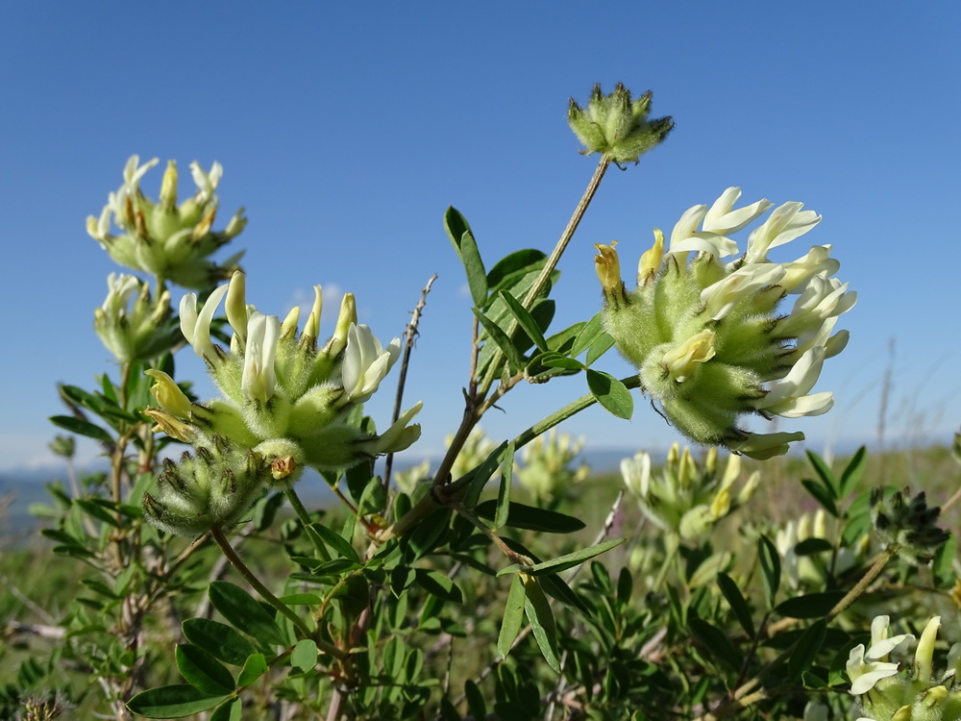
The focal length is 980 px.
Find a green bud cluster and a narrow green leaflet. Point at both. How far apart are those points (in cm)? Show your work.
Green bud cluster: at (277, 396), depth ≈ 14.1 cm
Narrow green leaflet: at (562, 560), depth ≈ 12.5 cm
Gap across the image ≈ 4.5 cm
Depth gap = 14.1 - 12.5 = 1.6 cm
Total distance = √(gap across the image² + depth gap²) = √(4.5² + 1.6²) = 4.8 cm
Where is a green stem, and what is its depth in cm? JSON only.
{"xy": [465, 482], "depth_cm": 14.8}
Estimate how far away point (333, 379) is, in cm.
14.7
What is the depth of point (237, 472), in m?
0.13
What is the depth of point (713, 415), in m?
0.14
